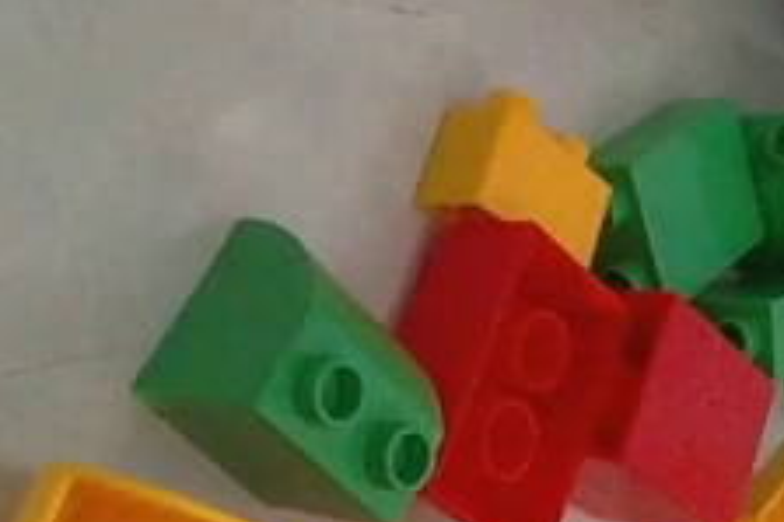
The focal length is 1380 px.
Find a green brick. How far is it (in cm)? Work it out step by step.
Location: (285, 366)
Opposite edges: (190, 296), (423, 488)
Size in pixels = sqrt((423 - 190)**2 + (488 - 296)**2) = 302 px
Physical size ~ 4.3 cm
Distance from the camera = focal length * physical size / size in pixels = 1380 * 4.3 / 302 = 19.6 cm
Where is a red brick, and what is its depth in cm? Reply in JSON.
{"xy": [547, 383], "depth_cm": 22.6}
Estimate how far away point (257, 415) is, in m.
0.178
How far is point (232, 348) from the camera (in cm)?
18.6
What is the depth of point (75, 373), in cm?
18.7
